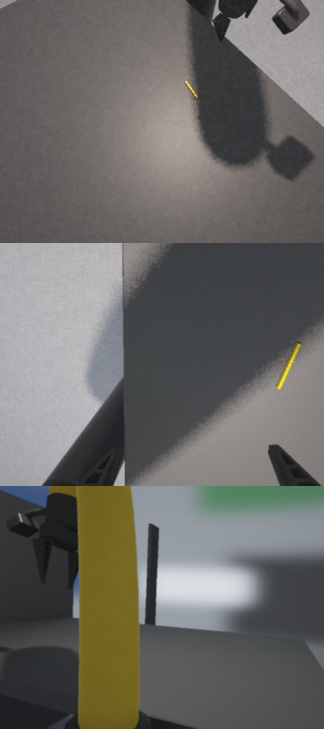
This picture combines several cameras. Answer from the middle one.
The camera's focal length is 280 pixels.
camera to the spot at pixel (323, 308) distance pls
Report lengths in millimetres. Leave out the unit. 252
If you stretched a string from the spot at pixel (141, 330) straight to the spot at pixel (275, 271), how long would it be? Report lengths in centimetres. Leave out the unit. 14.1
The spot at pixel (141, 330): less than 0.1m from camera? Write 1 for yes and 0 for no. 0
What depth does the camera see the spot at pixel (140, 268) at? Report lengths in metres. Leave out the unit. 0.274
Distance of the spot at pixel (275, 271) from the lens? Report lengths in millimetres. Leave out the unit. 250
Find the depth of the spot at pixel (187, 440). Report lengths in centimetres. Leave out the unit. 33.9
